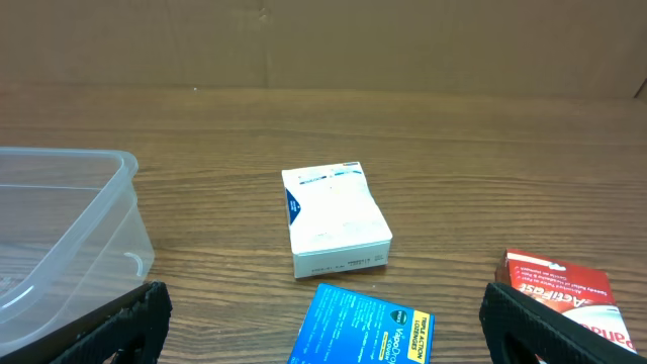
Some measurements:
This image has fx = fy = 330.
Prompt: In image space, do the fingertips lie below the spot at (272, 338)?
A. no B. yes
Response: A. no

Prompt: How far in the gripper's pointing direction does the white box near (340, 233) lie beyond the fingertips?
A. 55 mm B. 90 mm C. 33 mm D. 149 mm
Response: D. 149 mm

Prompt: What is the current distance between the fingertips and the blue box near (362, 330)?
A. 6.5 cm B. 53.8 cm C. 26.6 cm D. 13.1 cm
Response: D. 13.1 cm

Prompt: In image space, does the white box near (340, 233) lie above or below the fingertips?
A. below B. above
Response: B. above

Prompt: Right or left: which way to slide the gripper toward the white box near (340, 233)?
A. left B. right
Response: B. right

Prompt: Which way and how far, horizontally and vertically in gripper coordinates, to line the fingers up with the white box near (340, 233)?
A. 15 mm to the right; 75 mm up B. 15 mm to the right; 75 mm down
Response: B. 15 mm to the right; 75 mm down

